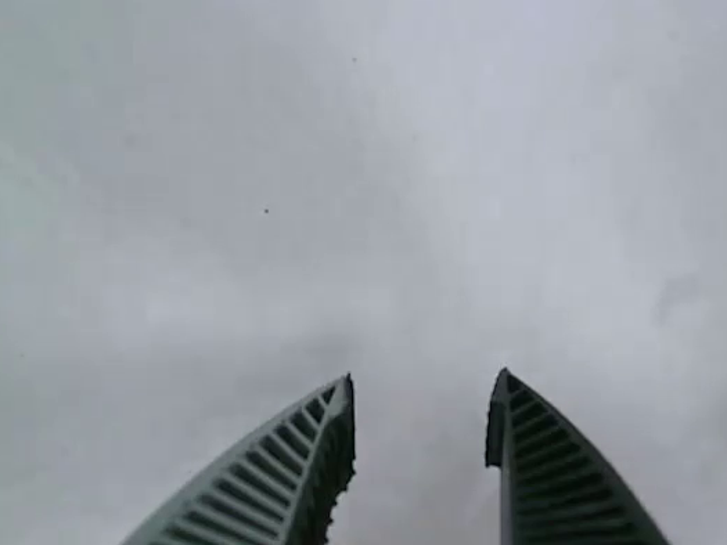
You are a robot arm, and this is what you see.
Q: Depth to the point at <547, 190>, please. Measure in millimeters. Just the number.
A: 157
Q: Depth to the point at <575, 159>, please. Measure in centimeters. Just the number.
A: 15.6
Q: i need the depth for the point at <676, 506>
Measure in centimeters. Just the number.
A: 16.6
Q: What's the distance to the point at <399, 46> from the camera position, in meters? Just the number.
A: 0.152
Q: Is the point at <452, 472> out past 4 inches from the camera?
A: Yes.
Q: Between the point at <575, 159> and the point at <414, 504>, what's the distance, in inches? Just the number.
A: 3.9
